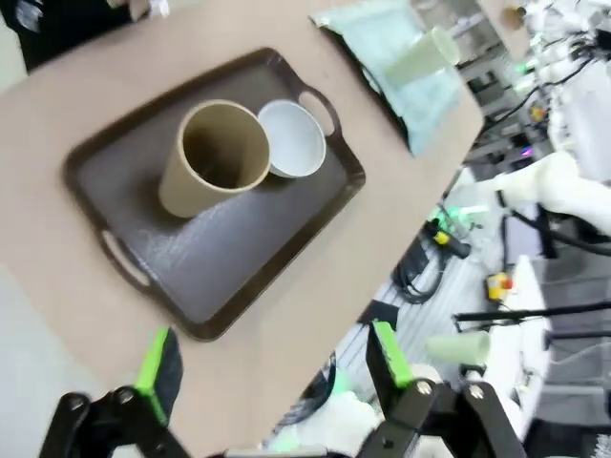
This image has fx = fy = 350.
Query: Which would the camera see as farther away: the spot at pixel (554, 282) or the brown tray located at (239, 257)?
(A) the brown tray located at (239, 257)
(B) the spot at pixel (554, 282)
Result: B
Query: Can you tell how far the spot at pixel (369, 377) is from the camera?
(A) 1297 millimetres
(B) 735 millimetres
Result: B
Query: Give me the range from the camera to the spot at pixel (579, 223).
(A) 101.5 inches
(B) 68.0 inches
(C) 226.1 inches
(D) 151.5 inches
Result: A
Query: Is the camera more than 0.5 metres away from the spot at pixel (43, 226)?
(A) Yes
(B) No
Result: B
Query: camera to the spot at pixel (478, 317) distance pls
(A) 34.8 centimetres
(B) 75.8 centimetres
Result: B
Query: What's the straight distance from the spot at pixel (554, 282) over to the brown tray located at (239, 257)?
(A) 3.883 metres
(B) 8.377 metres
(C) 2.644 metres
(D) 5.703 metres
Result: A
